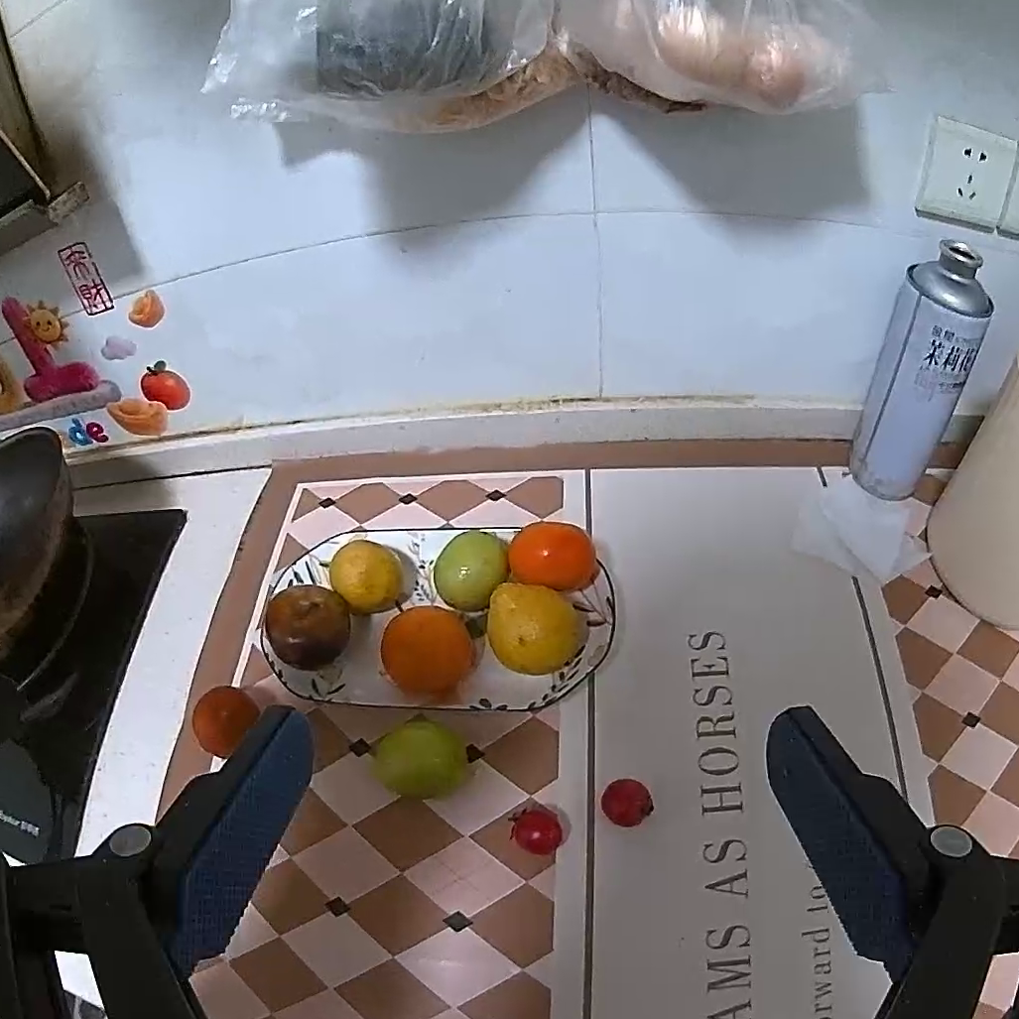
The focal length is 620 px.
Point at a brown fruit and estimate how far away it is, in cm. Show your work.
Pixel: (307, 619)
Endpoints: (307, 585), (307, 670)
Size in pixels = 670 - 585 = 85 px
Physical size ≈ 6.1 cm
Distance from the camera = focal length * physical size / size in pixels = 620 * 6.1 / 85 = 44.5 cm
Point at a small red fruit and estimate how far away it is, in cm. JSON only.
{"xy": [627, 803], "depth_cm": 35.5}
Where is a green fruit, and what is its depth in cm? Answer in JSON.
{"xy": [418, 762], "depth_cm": 35.9}
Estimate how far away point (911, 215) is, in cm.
37.6
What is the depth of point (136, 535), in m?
0.566
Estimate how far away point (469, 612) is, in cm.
46.8
